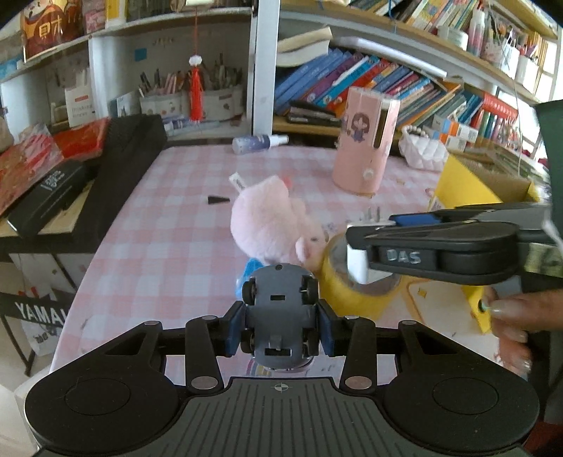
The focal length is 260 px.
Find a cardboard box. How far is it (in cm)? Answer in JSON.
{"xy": [440, 124], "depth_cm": 56.2}
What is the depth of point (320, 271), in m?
0.24
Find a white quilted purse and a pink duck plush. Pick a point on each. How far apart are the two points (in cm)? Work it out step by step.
White quilted purse: pixel (423, 153), depth ≈ 49.7 cm
Pink duck plush: pixel (272, 229), depth ≈ 24.3 cm
Difference in the image plane ≈ 36.8 cm
Depth difference = 49.7 − 24.3 = 25.4 cm
Straight-line distance = √(difference in the image plane² + depth difference²) = √(36.8² + 25.4²) = 44.7 cm
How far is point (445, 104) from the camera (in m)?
0.56
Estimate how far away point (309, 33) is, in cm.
42.6
